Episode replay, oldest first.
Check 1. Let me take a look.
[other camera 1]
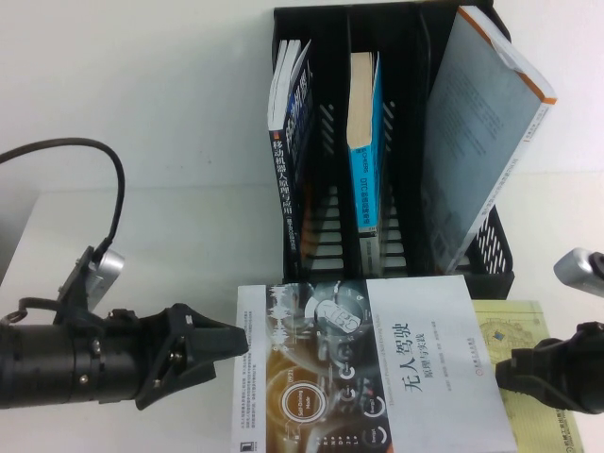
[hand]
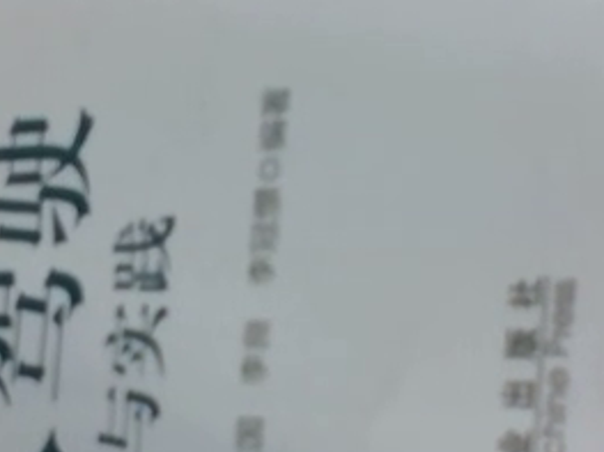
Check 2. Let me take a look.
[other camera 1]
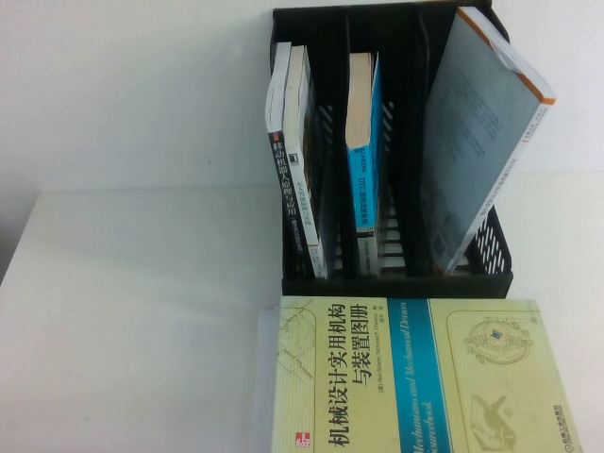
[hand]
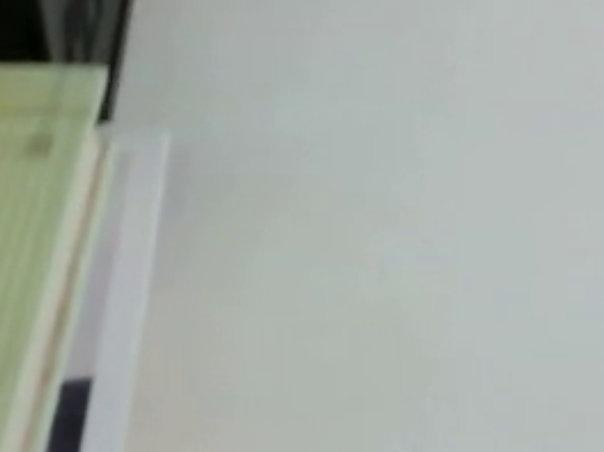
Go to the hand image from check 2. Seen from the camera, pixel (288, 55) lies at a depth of 44.3cm.
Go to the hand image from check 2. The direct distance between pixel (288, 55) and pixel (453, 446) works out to 15.5cm.
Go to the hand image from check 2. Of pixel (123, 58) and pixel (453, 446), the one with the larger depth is pixel (123, 58).
